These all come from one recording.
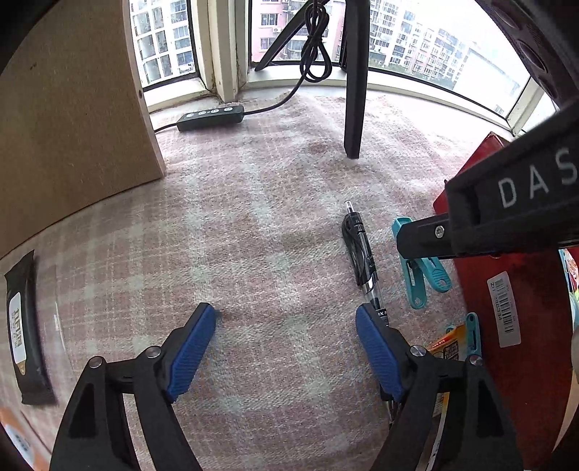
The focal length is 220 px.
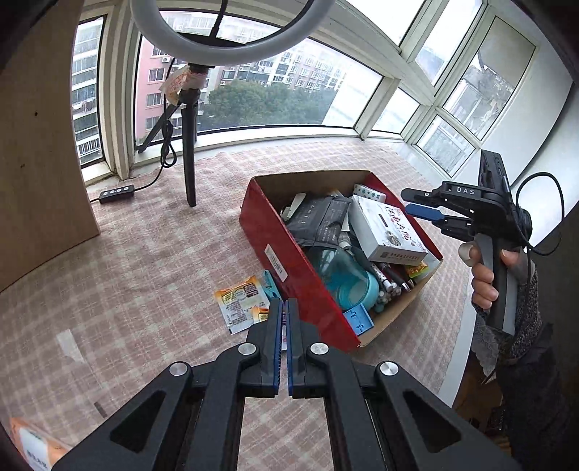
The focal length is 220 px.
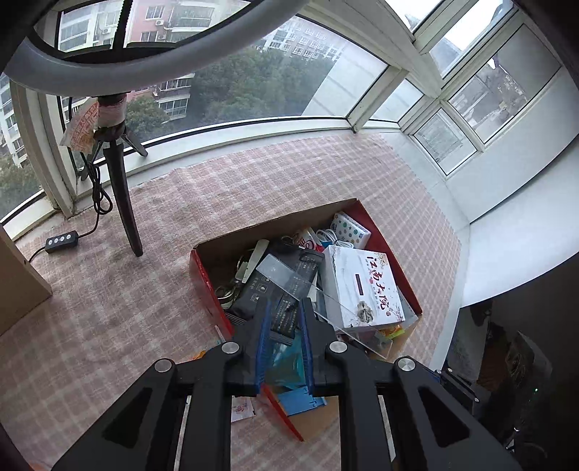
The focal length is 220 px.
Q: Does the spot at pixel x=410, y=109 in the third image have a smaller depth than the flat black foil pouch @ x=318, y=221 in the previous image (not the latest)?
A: Nope
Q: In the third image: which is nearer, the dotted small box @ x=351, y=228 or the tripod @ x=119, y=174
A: The tripod
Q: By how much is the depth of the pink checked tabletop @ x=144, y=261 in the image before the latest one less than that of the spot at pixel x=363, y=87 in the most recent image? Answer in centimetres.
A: 31.7 centimeters
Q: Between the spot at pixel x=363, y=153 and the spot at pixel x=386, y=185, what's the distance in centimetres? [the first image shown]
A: About 4.6 centimeters
